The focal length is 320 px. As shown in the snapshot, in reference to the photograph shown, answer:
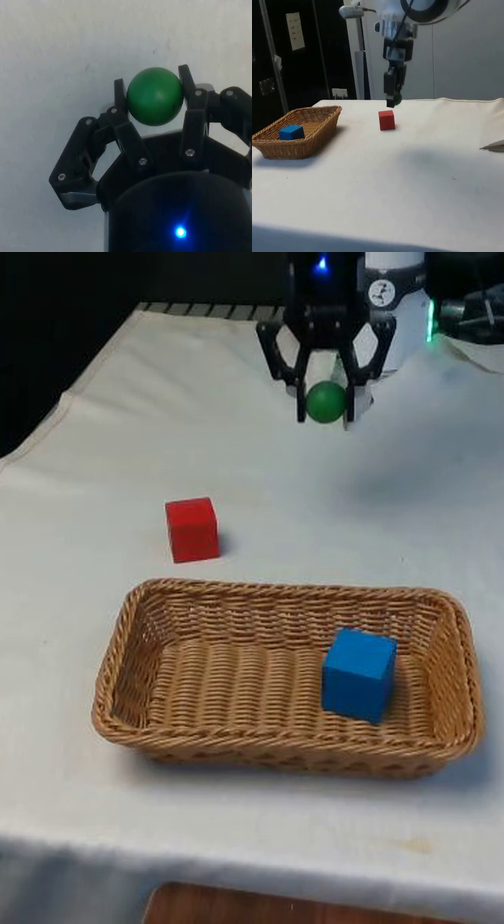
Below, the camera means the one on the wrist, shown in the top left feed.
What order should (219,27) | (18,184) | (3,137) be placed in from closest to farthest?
(219,27) < (3,137) < (18,184)

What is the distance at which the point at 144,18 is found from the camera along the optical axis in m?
0.350

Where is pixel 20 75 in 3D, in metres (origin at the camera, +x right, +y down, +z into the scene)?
(-0.129, -0.062, 0.390)

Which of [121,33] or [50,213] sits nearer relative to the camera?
[121,33]

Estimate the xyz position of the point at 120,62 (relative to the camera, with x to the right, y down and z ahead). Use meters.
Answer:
(-0.007, -0.075, 0.377)

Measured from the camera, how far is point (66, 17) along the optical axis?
0.352 meters

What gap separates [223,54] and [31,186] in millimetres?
333

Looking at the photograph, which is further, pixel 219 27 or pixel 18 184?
pixel 18 184

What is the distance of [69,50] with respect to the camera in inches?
14.61

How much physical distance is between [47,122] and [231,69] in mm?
239

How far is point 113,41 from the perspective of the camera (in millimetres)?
364

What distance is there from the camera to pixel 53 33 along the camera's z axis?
0.362 m

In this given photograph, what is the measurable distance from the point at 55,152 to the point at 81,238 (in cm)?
18.8

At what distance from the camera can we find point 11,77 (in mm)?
392

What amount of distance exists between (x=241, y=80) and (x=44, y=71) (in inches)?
9.23

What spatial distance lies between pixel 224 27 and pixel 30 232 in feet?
1.456

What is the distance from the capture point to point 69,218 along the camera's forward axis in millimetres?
525

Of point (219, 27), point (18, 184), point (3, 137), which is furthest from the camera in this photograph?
point (18, 184)

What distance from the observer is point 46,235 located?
549 mm

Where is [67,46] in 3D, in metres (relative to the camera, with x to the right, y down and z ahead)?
(-0.068, -0.092, 0.369)

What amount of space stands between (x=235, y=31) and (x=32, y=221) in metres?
0.421

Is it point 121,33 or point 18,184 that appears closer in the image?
point 121,33

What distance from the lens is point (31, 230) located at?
543 millimetres
